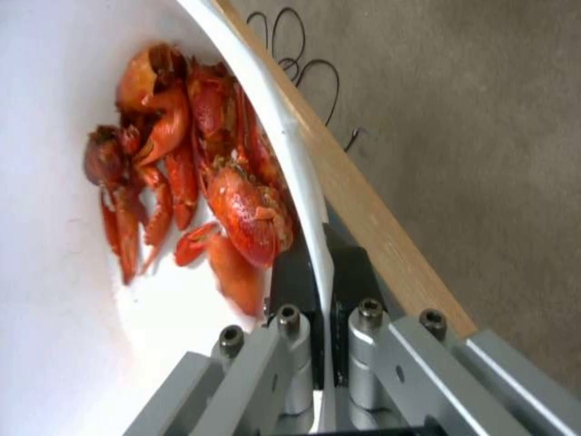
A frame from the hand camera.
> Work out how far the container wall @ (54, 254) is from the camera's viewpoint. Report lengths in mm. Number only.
200
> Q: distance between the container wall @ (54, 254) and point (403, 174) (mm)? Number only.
1002
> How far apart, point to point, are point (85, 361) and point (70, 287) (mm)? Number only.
40
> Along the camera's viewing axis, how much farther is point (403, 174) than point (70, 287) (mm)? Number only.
817
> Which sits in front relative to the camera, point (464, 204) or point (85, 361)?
point (85, 361)
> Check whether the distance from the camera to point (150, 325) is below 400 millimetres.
Yes.
